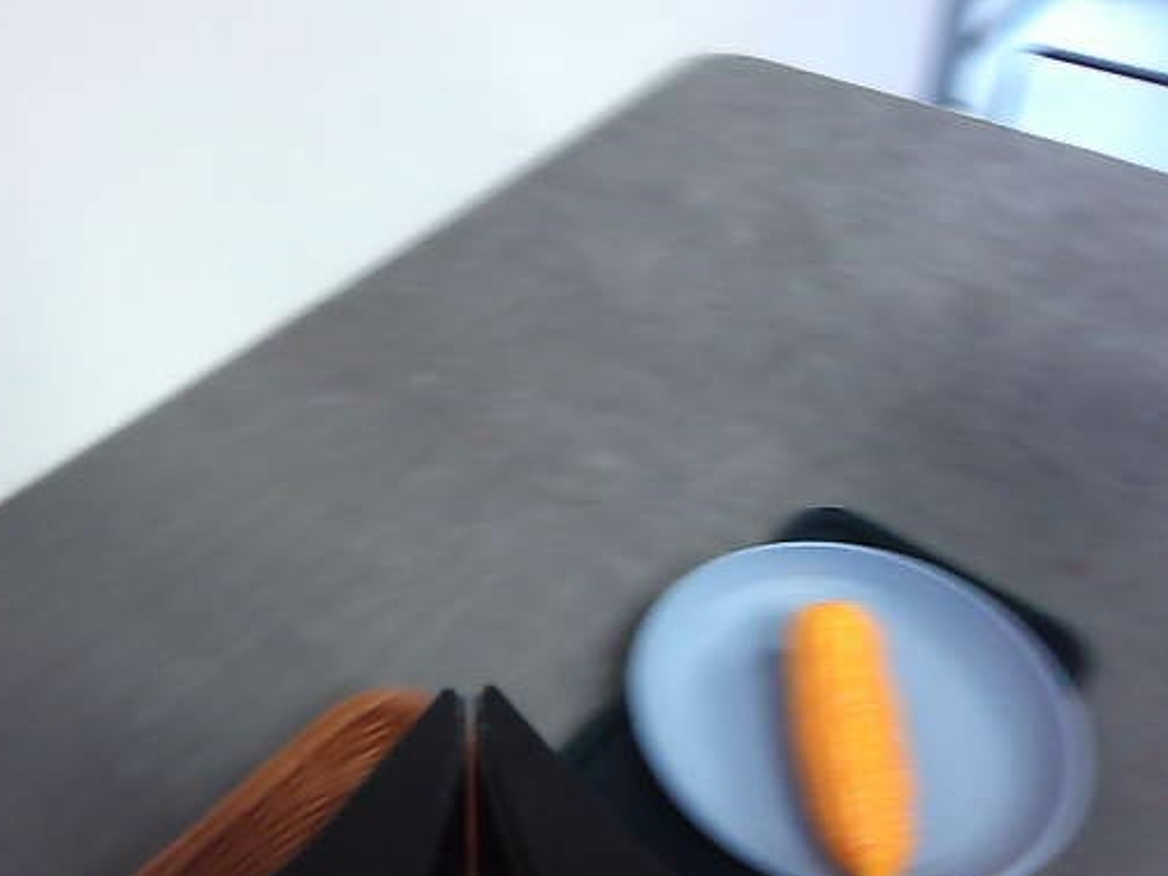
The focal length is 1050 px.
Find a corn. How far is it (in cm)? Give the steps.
Location: (853, 763)
Endpoints: (796, 756), (905, 735)
Span in the image = √((905 − 796)² + (756 − 735)²) = 111 px
Physical span ≈ 5.1 cm
Depth = focal length × physical span / span in the image = 1050 × 5.1 / 111 = 48.2 cm
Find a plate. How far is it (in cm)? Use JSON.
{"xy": [997, 724], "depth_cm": 52.2}
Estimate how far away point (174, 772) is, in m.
0.55
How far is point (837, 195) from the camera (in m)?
0.91
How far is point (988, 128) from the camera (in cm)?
98.0
